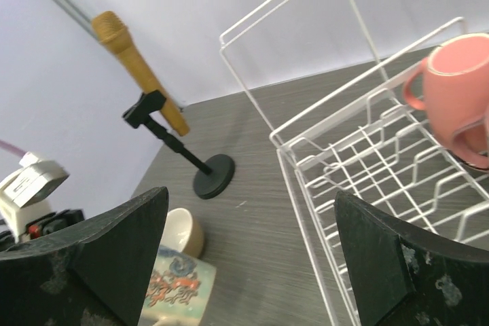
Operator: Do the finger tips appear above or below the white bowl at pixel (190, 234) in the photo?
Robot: above
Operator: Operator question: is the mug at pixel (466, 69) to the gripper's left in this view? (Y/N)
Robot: N
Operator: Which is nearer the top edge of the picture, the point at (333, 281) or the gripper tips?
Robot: the gripper tips
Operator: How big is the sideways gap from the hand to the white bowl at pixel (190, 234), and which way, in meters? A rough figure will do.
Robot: 0.11 m left
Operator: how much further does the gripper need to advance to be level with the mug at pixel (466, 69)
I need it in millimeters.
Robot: 149 mm
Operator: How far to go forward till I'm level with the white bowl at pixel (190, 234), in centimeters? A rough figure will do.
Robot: 14 cm
